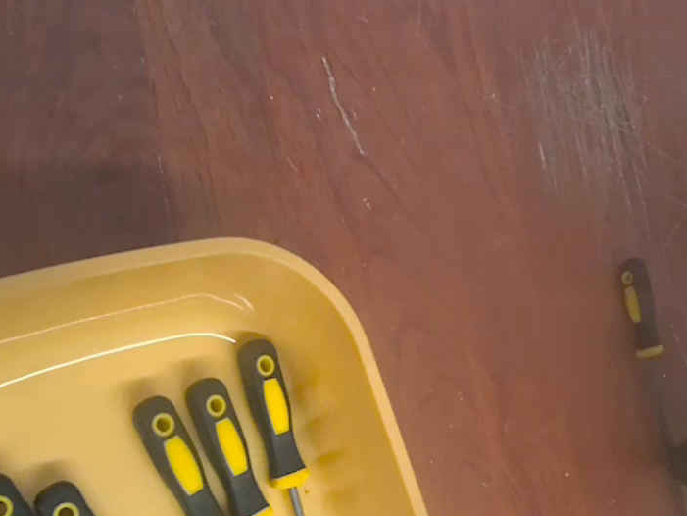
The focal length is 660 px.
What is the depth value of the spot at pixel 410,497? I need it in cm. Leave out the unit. 24.8
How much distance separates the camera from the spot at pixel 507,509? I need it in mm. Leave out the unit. 337
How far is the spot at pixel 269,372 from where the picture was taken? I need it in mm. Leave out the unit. 289
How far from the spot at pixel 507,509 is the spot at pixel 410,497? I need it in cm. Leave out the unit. 11.5
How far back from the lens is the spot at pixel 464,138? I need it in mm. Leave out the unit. 405
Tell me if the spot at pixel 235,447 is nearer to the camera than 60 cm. Yes
